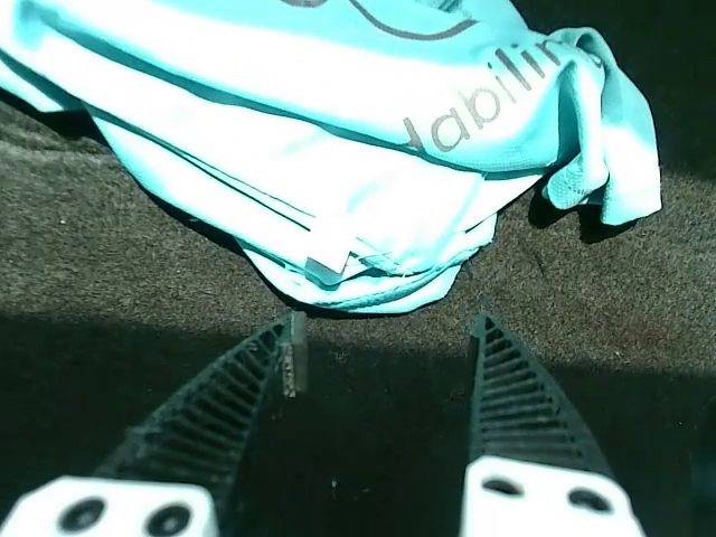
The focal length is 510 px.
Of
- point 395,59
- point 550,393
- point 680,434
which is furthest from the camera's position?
point 680,434

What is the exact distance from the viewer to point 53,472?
0.190 meters

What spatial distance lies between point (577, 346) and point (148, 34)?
0.678 feet

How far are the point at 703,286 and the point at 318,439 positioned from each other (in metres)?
0.188

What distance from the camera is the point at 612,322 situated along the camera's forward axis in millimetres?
227

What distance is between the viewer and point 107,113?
16.9 cm

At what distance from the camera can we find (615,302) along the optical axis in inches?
8.93

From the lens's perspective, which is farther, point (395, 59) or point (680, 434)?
point (680, 434)

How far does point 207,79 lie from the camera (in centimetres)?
16.1

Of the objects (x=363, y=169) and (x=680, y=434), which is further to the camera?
(x=680, y=434)

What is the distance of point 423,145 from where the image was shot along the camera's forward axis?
17.1cm

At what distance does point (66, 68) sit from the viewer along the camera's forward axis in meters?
0.164

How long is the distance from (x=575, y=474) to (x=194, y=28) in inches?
6.11

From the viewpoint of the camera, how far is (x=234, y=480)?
86mm

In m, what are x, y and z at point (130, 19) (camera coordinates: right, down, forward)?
(-0.066, -0.074, 0.156)

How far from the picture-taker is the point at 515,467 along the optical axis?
0.080m

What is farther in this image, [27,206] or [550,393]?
[27,206]

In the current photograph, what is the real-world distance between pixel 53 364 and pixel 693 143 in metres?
0.281

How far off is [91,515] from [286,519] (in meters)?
0.153

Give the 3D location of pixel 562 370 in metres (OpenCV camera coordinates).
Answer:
(0.095, 0.048, 0.225)

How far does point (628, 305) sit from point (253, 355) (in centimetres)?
18.4

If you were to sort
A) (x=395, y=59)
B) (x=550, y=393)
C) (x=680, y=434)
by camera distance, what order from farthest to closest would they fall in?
(x=680, y=434) → (x=395, y=59) → (x=550, y=393)

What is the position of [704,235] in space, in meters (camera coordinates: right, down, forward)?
(0.164, -0.012, 0.233)
